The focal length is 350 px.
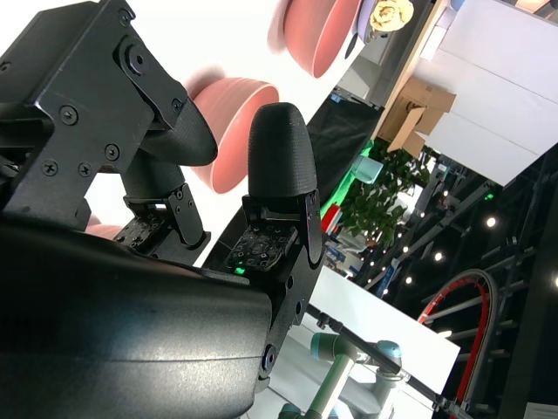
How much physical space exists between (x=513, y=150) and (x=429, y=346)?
1.44 m

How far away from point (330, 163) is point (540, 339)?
3083mm

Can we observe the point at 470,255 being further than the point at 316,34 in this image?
Yes

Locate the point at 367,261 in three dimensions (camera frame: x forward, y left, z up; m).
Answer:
(5.196, -1.297, -0.747)

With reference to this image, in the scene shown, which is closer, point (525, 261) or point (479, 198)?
point (525, 261)

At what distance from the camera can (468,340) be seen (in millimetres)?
4060

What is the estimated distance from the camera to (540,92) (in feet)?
6.37

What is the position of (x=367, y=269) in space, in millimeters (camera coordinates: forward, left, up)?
(5189, -1296, -865)

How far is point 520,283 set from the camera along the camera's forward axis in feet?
11.93

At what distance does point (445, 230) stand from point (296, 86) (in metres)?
4.89

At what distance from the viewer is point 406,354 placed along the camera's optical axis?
1.96 metres

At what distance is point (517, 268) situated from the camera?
379.8 centimetres

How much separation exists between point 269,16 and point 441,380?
83.38 inches

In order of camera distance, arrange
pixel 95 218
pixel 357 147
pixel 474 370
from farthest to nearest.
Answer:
pixel 474 370
pixel 357 147
pixel 95 218

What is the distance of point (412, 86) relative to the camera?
7.282ft

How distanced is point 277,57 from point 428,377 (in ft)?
6.65

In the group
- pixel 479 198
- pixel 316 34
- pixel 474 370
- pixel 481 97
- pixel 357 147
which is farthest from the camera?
pixel 479 198

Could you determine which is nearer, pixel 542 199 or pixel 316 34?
pixel 316 34

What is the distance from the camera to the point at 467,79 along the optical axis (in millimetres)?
2085

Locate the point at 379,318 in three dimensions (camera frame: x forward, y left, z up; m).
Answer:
(2.044, -0.585, -0.633)

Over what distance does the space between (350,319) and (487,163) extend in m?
1.55

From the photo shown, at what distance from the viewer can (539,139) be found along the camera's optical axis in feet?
7.10

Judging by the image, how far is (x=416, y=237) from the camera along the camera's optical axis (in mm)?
5019
